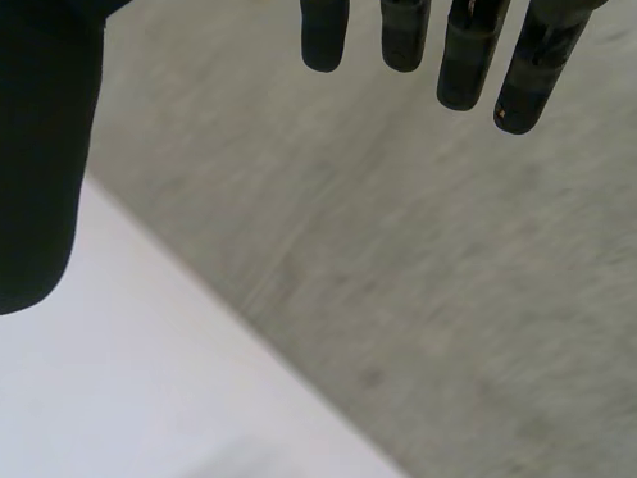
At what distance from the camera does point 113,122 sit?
843 mm

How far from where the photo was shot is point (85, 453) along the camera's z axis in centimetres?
42.6

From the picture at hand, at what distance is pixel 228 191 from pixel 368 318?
280mm

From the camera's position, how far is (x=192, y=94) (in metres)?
0.78

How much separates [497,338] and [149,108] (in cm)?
62.8

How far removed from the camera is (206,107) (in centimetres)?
77.5

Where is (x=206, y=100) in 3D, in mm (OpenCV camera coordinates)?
(-172, -213, 775)

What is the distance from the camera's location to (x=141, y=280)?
2.242 ft

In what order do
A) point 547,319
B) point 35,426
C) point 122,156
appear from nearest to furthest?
point 35,426
point 547,319
point 122,156

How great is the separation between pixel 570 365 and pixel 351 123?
0.41 meters

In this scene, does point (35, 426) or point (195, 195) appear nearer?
point (35, 426)

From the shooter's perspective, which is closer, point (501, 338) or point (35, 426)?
point (35, 426)

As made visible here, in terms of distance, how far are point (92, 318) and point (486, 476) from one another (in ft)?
1.67

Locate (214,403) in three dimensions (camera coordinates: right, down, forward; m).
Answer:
(-0.117, 0.185, 0.564)

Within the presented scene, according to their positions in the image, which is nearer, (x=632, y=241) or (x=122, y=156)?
(x=632, y=241)

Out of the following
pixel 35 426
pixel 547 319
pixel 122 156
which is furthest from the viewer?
pixel 122 156

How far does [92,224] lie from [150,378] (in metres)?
0.30

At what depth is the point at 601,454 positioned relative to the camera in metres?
0.58

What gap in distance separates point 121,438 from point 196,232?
0.38 metres

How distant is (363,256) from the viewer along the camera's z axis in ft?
2.23

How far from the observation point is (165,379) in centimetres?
55.1

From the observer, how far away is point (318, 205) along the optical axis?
2.316ft

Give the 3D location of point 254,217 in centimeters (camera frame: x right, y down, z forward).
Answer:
(-9.4, -3.2, 74.2)
